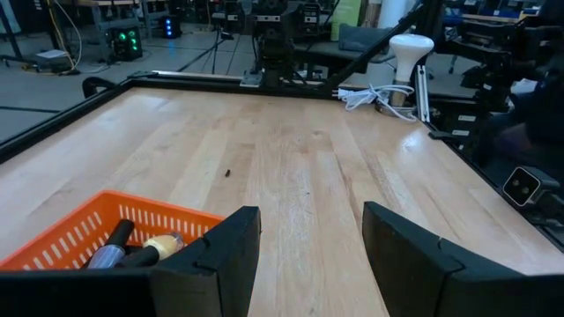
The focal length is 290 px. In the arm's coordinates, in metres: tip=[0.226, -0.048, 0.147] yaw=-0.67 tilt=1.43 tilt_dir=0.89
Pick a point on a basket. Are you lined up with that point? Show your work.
Basket: at (62, 249)
Where the gripper would land if it went straight down: below the image
Gap right in the image ≈ -0.187 m
Gap up in the image ≈ 0.084 m
Image right, in the arm's axes = (cos(yaw), sin(yaw)) = (cos(-0.67), sin(-0.67)) = (0.784, -0.621)
Image up, in the arm's axes = (-sin(yaw), cos(yaw)) = (0.621, 0.784)
Move = gap right · image right + gap up · image up = -0.187 · (0.784, -0.621) + 0.084 · (0.621, 0.784) = (-0.094, 0.182) m
New position = tip + move = (0.226, -0.048) + (-0.094, 0.182) = (0.132, 0.134) m
Length of the move = √((-0.094)² + 0.182²) = 0.205 m
Lined up (within 0.02 m)? 0.205 ≥ 0.02, so no
